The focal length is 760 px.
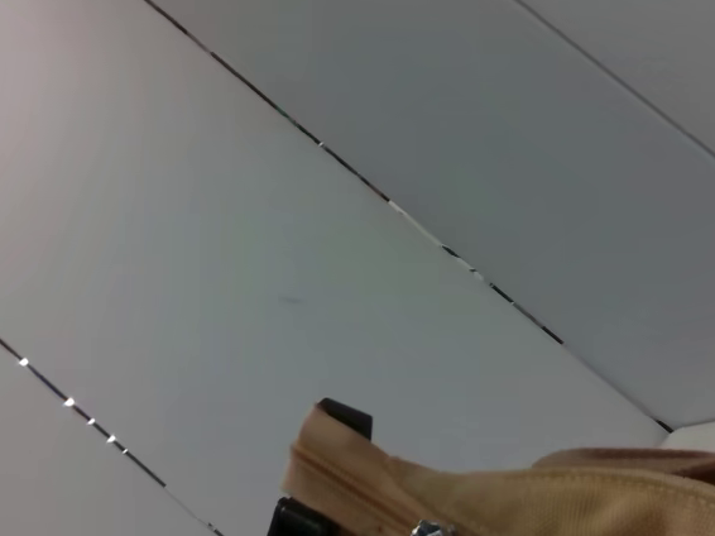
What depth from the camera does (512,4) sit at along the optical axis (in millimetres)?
603

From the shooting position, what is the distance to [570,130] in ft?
2.180

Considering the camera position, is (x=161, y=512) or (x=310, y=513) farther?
(x=161, y=512)

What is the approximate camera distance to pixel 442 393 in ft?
2.935

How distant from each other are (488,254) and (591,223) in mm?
162

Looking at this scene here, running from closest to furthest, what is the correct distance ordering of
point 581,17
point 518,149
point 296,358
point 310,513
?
1. point 310,513
2. point 581,17
3. point 518,149
4. point 296,358

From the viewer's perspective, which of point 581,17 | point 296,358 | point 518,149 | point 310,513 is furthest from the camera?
point 296,358

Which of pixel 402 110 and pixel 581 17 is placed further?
pixel 402 110

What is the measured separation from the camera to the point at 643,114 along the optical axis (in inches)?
23.78

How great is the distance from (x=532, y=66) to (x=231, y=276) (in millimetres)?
425

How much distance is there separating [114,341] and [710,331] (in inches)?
24.54

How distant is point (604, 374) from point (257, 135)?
1.660 ft

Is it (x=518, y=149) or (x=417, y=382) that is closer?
(x=518, y=149)

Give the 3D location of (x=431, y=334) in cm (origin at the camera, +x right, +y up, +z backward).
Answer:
(8.8, -7.9, -90.8)

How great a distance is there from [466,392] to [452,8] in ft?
1.460

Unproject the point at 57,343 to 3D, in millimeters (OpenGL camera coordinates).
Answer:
(-329, -83, -850)

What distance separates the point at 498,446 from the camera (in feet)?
2.916

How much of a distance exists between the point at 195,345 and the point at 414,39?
0.414 meters

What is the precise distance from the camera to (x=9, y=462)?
0.816 metres

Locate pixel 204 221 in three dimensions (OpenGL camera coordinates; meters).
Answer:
(-0.180, 0.054, -0.903)

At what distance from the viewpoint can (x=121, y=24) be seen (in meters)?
0.947

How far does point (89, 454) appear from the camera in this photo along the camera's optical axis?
82.8cm

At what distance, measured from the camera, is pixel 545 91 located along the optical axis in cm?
65.1
